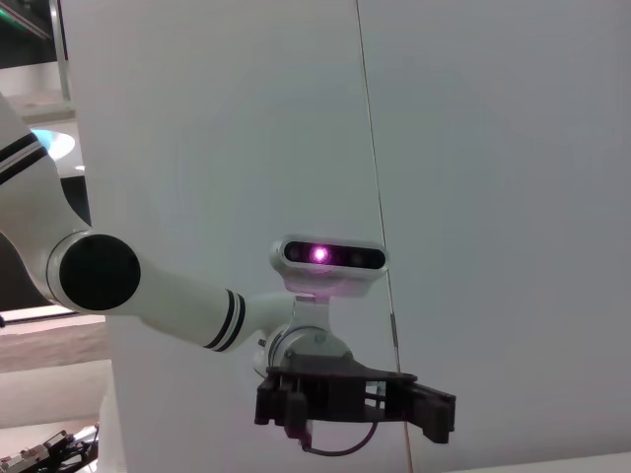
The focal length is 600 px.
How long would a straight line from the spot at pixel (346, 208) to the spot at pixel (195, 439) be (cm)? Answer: ~36.1 cm
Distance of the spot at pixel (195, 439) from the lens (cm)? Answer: Its depth is about 78.7 cm.
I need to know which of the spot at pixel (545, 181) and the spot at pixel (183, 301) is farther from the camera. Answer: The more distant is the spot at pixel (545, 181).
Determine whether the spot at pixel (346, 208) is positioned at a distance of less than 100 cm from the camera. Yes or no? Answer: yes
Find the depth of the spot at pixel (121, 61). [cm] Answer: Somewhere near 76.3 cm.
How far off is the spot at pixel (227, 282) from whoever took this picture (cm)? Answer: That's 77.1 cm.
